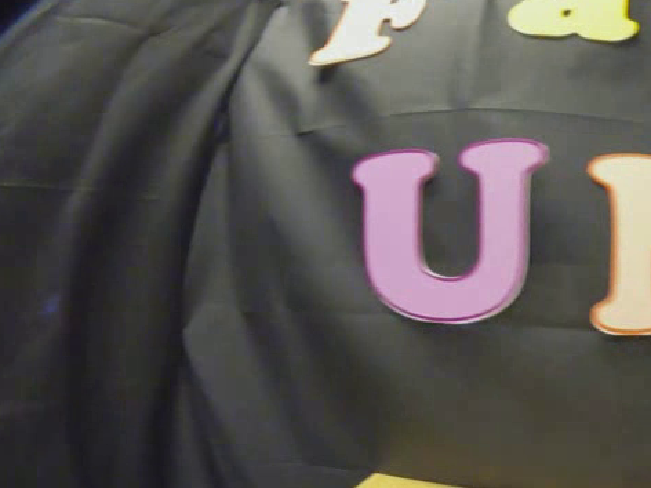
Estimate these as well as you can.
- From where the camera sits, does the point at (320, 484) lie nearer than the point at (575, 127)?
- No.
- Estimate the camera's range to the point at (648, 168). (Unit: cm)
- Approx. 47.3 cm.
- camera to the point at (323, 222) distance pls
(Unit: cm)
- Approx. 75.4 cm.
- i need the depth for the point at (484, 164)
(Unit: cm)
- Approx. 60.2 cm.
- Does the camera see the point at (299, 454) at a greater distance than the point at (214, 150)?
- No.
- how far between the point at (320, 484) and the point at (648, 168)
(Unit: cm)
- Approx. 83.3 cm.
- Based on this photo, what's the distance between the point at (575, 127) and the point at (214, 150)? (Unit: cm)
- Approx. 73.3 cm.
